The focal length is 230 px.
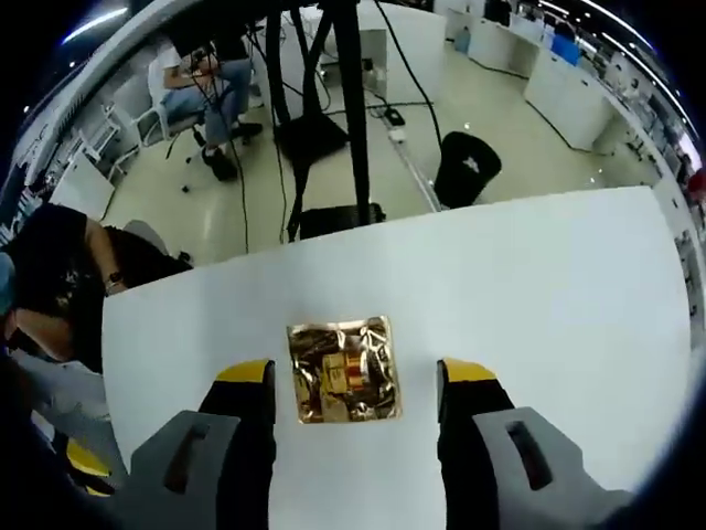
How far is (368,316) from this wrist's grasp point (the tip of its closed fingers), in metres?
0.027

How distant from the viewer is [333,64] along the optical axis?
66.14 inches

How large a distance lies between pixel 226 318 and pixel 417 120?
168.1 centimetres

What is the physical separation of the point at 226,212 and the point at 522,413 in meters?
1.363

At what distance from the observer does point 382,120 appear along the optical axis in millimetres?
1384

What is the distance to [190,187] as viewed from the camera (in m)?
1.242

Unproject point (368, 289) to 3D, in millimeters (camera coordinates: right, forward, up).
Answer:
(9, 152, -19)

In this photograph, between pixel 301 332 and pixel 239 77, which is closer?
pixel 301 332

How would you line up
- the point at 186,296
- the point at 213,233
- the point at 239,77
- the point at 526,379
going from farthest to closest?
the point at 213,233, the point at 239,77, the point at 186,296, the point at 526,379

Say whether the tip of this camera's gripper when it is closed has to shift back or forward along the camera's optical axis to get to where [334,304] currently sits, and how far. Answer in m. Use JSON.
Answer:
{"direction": "forward", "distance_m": 0.022}

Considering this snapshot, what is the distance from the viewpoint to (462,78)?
1.717m

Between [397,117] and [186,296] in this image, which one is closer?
[186,296]

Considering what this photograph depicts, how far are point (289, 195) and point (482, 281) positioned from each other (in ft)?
3.710

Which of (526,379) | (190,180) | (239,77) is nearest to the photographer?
(526,379)

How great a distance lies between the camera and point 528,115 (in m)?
1.470

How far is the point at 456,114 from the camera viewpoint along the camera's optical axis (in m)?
1.416

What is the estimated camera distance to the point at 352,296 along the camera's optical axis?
15.1 cm

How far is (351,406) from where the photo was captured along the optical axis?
0.408ft

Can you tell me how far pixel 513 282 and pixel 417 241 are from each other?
0.082 m

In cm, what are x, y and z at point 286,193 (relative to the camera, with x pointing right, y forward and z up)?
(-35.7, 114.3, 35.0)

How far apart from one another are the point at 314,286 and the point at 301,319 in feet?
0.079

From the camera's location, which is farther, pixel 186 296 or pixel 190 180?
pixel 190 180

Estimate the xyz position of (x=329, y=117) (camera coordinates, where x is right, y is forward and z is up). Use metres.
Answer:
(-0.162, 1.270, 0.906)

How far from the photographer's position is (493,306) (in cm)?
14.1

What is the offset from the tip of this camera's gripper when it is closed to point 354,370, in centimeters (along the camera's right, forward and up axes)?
(-1.2, 0.6, -1.2)

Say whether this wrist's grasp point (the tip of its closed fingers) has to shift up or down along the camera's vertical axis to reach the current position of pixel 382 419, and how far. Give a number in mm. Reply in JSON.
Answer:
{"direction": "down", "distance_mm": 42}

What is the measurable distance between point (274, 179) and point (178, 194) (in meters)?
0.777
